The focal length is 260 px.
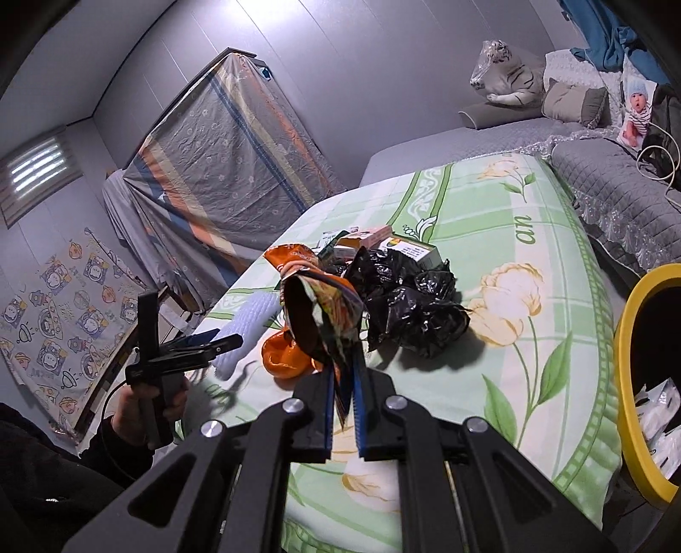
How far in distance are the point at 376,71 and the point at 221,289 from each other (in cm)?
217.8

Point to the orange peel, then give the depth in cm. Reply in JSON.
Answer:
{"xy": [283, 357], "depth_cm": 26.7}

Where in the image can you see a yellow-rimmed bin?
[625,340]

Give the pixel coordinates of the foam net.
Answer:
(251, 323)

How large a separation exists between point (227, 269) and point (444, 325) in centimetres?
208.9

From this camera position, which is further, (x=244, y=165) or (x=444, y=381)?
(x=244, y=165)

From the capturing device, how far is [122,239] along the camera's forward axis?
2002 mm

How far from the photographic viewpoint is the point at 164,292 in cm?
226.2

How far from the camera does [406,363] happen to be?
215 millimetres

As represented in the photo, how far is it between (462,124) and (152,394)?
216.1cm

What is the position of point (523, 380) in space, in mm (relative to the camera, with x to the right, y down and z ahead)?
(130, 65, 144)

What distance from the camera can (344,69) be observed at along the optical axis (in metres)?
1.383

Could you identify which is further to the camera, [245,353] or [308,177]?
[308,177]

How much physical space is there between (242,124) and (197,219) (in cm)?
82.9

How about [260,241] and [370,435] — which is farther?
[260,241]

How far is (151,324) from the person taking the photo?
251 millimetres

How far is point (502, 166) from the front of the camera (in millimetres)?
404

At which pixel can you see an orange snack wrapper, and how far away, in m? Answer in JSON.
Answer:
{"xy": [323, 297], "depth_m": 0.094}

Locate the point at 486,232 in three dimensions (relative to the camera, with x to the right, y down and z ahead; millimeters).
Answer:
(186, -73, 293)

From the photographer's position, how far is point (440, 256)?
296mm

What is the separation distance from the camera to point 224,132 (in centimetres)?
131.9
